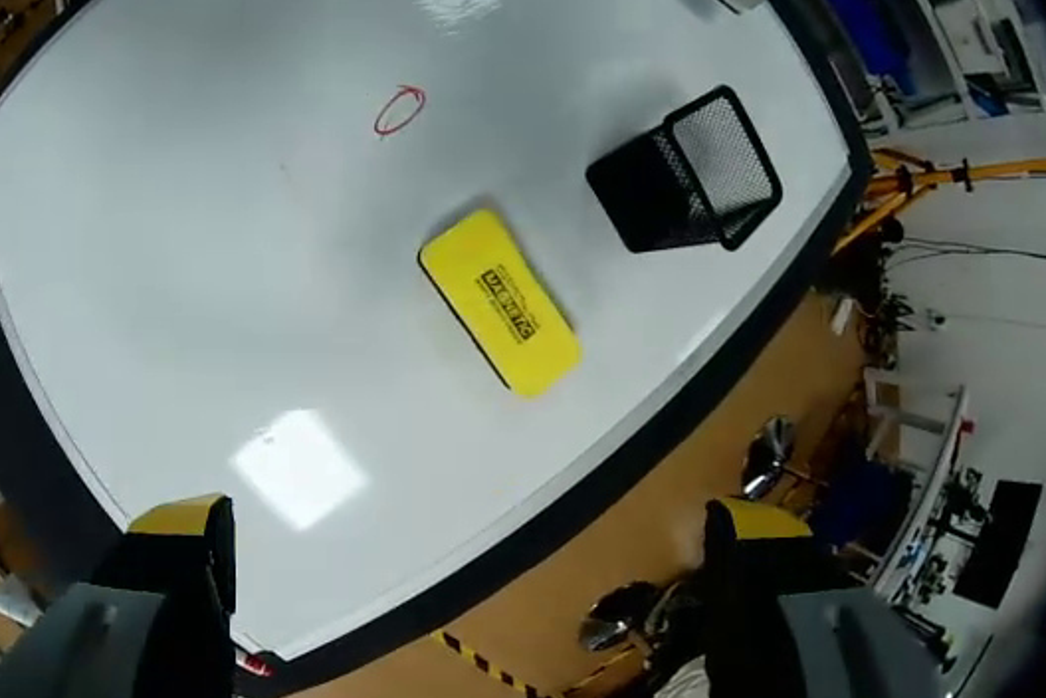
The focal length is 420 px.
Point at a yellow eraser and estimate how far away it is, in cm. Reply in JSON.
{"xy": [474, 264], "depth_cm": 23.4}
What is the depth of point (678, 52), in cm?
28.4
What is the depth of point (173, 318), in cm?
22.0
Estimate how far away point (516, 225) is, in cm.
26.3
